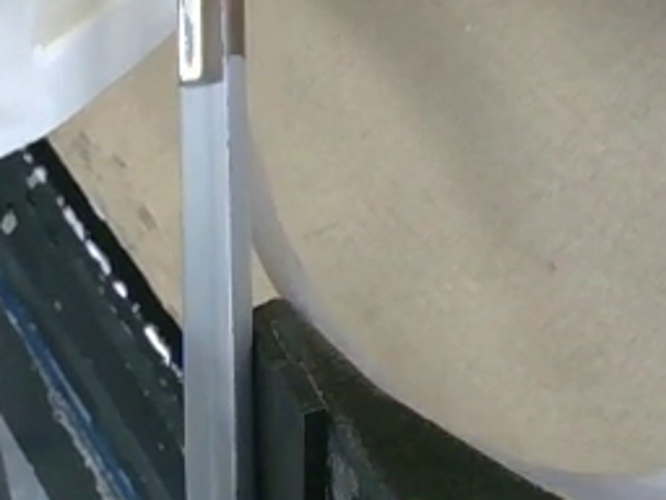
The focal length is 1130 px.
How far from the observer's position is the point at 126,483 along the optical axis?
37.0 centimetres

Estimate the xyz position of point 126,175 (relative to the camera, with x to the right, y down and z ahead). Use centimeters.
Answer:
(-6.3, -2.2, 33.4)

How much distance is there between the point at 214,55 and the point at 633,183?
105 millimetres

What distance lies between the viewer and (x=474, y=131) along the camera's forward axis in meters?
0.236

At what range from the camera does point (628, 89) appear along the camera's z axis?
8.28 inches

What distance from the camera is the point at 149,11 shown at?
0.484 ft

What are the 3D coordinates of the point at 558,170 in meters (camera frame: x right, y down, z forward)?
(0.041, -0.015, 0.226)

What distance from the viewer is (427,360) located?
10.39 inches

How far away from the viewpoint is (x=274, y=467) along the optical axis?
0.090 metres

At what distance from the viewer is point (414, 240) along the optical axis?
25.7 centimetres

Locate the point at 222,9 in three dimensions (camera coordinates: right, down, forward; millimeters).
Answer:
(-14, -30, 137)

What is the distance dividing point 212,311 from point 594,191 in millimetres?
114

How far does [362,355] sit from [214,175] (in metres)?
0.152

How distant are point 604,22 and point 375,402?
12.7cm

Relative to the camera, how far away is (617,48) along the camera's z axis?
21.0 cm

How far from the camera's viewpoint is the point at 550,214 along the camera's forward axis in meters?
0.230
